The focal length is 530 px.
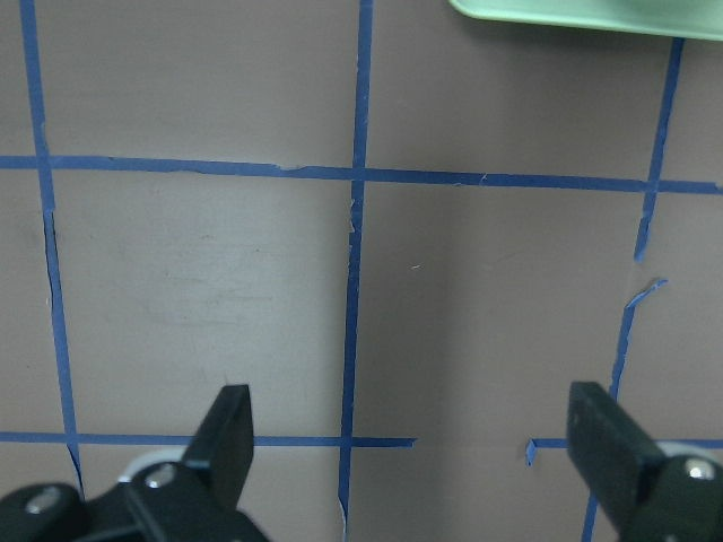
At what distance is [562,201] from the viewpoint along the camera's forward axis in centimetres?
42.7

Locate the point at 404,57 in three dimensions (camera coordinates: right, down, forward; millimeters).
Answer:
(25, -158, 392)

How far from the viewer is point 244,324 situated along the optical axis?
436mm

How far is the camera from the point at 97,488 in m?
0.467

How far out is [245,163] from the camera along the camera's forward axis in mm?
405

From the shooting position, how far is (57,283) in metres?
0.420

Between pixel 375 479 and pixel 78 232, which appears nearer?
pixel 78 232

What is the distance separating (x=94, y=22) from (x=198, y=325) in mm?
237

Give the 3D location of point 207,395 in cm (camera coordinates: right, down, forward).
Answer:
(-13.9, 10.8, 45.0)

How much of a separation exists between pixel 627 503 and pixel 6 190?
0.454 meters

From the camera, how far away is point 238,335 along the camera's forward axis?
0.439 meters

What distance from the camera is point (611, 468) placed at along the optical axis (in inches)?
4.64

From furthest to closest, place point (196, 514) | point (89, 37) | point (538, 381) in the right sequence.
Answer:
1. point (538, 381)
2. point (89, 37)
3. point (196, 514)

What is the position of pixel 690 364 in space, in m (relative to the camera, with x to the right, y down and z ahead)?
(0.286, 0.085, 0.470)

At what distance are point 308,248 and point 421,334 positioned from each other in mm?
120

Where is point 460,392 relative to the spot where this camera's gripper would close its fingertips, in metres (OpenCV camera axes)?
(0.067, 0.070, 0.305)

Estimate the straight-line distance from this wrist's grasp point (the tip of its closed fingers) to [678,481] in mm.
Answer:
77

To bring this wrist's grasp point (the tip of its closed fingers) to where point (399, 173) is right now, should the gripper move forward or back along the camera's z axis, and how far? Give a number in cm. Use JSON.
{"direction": "forward", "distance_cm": 25.4}

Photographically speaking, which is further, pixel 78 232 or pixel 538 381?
pixel 538 381

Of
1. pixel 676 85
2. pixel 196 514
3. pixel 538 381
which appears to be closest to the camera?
pixel 196 514

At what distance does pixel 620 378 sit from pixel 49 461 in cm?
50.8

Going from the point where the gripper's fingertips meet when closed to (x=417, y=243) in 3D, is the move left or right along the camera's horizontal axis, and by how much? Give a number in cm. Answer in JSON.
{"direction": "right", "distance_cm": 2.6}

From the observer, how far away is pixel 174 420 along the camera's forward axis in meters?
0.454

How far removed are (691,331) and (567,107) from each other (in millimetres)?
228

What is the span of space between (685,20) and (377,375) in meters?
0.366

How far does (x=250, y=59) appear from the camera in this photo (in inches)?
15.23

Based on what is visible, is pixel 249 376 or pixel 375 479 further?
pixel 375 479
